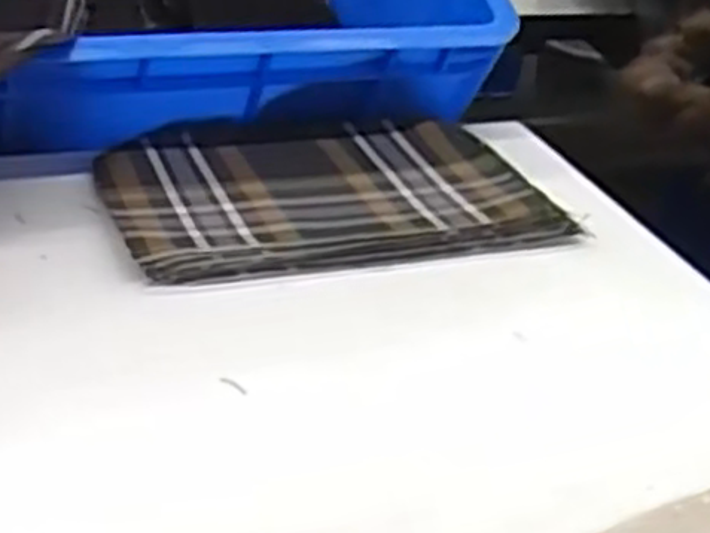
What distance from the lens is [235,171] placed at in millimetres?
636

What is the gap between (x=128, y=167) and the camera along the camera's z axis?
2.049 ft

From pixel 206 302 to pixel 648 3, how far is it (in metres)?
0.75

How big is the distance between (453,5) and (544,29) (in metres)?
0.28

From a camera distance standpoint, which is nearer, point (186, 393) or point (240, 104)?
point (186, 393)

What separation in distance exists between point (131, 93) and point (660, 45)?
58.2cm

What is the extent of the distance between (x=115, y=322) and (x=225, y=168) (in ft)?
0.53

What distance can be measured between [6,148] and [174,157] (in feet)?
0.34

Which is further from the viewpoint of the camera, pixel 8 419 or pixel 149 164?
pixel 149 164

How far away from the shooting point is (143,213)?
22.79 inches

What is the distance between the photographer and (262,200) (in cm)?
61.4

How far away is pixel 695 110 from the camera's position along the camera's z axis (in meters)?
0.95

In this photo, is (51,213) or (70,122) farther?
(70,122)

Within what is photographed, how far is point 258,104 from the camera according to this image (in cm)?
70.6

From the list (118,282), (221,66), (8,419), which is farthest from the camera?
(221,66)

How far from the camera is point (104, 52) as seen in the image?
0.61 meters

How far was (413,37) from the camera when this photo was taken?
27.37 inches

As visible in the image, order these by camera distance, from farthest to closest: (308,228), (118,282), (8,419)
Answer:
(308,228), (118,282), (8,419)

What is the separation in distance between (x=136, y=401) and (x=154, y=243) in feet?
0.34

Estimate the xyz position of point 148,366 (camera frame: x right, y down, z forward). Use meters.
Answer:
(-0.096, 0.047, 0.485)

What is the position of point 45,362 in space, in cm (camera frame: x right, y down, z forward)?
(-14.3, 4.4, 48.1)

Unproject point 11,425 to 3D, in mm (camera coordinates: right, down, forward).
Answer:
(-154, 71, 466)

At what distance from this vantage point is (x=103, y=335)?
49.5 centimetres
